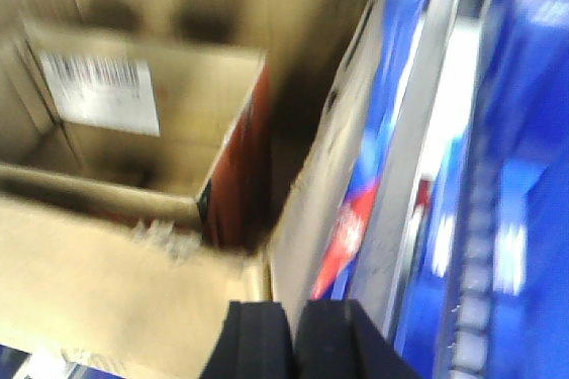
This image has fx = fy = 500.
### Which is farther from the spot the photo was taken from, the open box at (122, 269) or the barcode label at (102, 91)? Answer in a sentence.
In this photo, of the open box at (122, 269) and the barcode label at (102, 91), the more distant one is the barcode label.

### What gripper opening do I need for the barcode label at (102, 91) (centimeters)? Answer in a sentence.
The width of the barcode label at (102, 91) is 9.8 cm.

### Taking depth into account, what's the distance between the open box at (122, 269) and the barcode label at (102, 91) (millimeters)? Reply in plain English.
Straight-line distance, the open box at (122, 269) to the barcode label at (102, 91): 252 mm.

